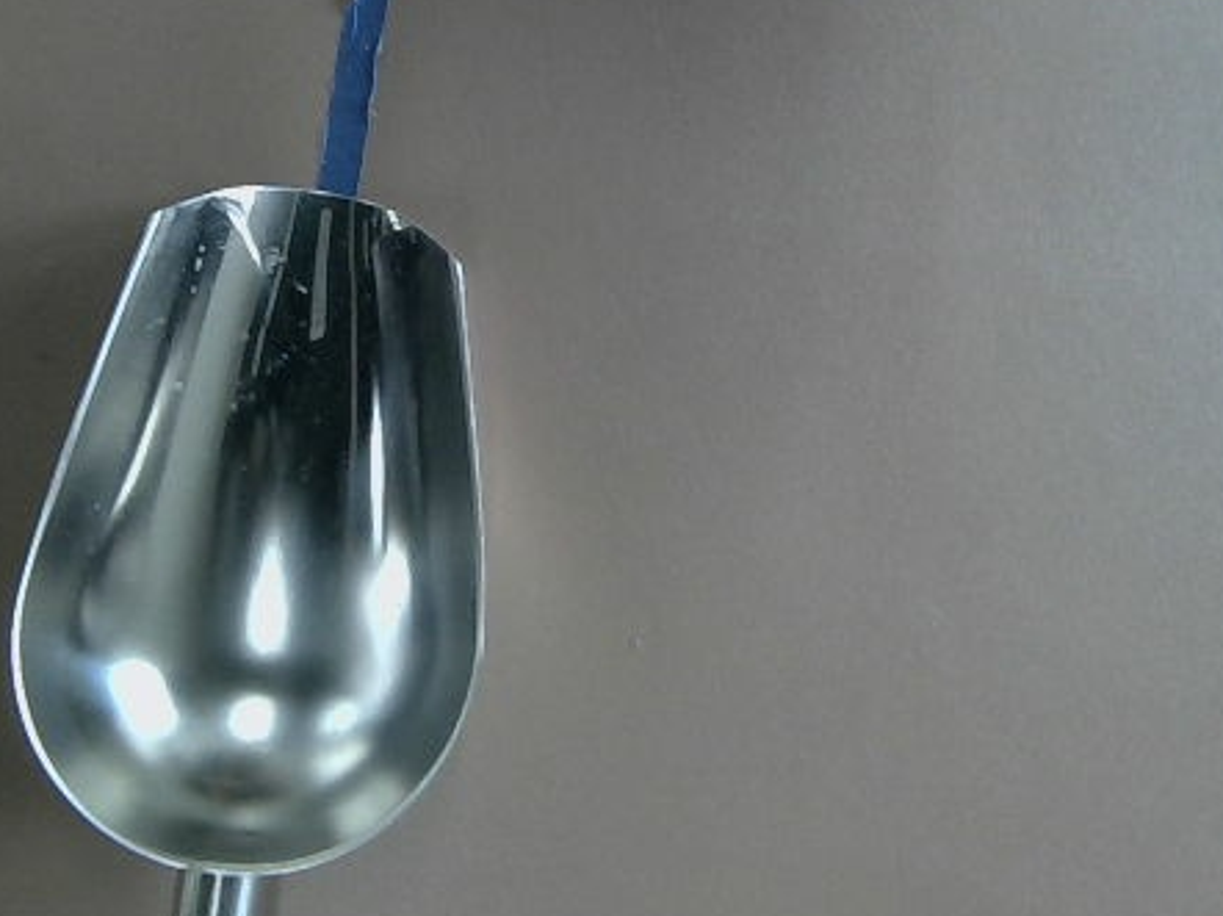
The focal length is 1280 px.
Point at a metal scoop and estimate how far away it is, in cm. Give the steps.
Position in the image: (250, 615)
Edge pixels: (17, 606), (480, 606)
Span in the image = 480 - 17 = 463 px
Physical span: about 9.8 cm
Depth = focal length * physical span / span in the image = 1280 * 9.8 / 463 = 27.1 cm
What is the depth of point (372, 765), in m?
0.279
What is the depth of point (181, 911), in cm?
27.4
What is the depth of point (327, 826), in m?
0.272
